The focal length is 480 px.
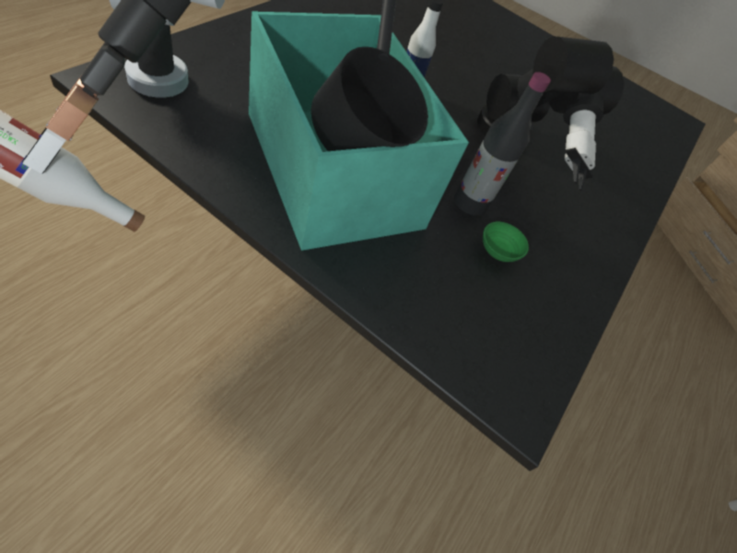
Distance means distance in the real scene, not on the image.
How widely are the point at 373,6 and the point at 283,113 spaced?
0.848 meters

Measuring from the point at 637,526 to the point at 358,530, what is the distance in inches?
33.40

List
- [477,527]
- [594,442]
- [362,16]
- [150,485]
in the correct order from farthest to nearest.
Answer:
1. [594,442]
2. [477,527]
3. [150,485]
4. [362,16]

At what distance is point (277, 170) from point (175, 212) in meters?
0.950

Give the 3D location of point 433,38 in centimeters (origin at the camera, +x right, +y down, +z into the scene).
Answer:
(14.7, -54.0, 108.6)

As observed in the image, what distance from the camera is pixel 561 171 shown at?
117.6 centimetres

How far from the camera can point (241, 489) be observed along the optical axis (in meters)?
1.246

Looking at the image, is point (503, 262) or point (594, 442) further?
point (594, 442)

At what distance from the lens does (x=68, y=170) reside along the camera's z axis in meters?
0.638

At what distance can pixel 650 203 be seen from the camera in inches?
46.69

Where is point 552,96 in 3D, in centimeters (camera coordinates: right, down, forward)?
(39.7, -38.9, 103.6)

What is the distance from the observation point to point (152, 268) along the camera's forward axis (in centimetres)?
155.4

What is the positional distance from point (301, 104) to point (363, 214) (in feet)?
1.232

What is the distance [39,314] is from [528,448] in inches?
53.98

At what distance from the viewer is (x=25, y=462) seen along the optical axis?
1.173 meters

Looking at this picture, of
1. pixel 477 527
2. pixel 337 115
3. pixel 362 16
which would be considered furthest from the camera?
pixel 477 527

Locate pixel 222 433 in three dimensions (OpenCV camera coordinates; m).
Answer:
(-0.400, 0.431, 1.314)

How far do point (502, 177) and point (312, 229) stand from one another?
1.278 ft

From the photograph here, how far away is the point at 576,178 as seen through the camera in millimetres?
971

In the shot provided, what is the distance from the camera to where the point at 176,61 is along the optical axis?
1.028 metres

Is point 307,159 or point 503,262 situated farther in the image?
point 503,262

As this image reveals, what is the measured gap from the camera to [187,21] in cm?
238.1

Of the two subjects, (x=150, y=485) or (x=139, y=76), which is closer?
(x=139, y=76)
